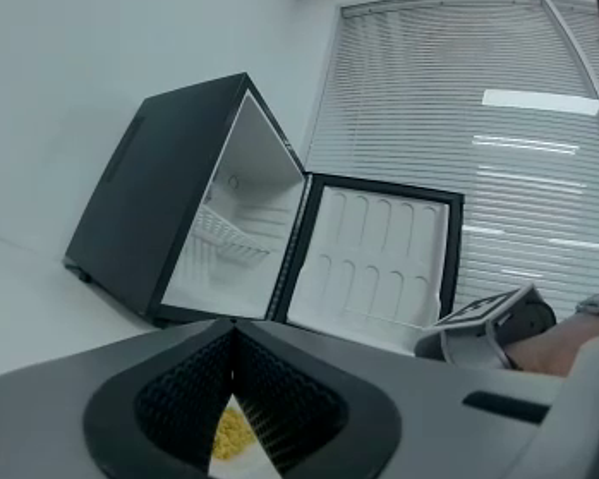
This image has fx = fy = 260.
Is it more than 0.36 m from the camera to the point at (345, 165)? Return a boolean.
True
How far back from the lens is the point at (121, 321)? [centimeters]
33.1
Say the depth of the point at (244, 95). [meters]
0.434
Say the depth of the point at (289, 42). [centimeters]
114.7
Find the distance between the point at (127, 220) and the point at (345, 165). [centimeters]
71.3
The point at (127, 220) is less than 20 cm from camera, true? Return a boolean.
False
